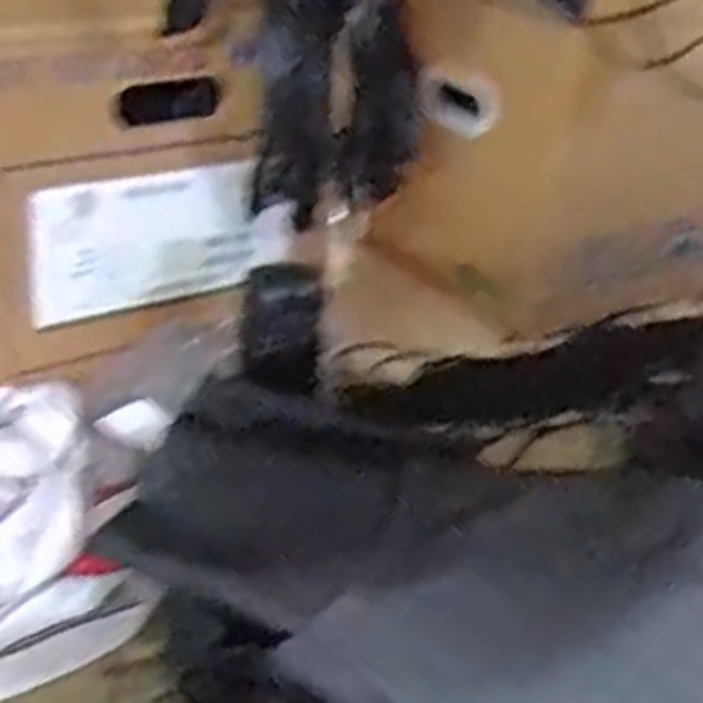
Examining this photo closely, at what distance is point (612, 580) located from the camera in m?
0.684

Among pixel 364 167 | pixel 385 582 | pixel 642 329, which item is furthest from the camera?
pixel 642 329

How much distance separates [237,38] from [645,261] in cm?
52.2

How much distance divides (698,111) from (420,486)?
1.523 ft

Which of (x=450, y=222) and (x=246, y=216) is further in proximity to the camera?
(x=450, y=222)

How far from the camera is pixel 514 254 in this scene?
3.518 ft

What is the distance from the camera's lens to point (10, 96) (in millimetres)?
745

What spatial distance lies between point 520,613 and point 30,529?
0.301m

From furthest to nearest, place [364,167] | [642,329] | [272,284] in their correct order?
[642,329] > [364,167] > [272,284]

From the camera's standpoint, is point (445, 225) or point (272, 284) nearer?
point (272, 284)

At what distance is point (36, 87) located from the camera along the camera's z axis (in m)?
0.747

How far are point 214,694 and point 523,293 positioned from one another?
0.601 metres

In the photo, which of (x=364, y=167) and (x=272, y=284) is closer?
(x=272, y=284)

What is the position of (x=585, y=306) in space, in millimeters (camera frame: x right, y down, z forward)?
(230, -44, 1110)

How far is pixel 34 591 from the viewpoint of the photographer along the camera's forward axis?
68.0 cm

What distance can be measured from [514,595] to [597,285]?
19.48 inches

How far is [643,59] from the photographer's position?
0.947 meters

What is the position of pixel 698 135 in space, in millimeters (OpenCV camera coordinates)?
(313, -194, 1028)

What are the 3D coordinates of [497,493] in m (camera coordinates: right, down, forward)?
(0.103, 0.101, 0.790)

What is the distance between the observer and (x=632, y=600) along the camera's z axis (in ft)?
2.174

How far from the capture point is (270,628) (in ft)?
1.979

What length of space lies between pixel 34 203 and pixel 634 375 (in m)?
0.546

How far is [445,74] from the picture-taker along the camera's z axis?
983mm
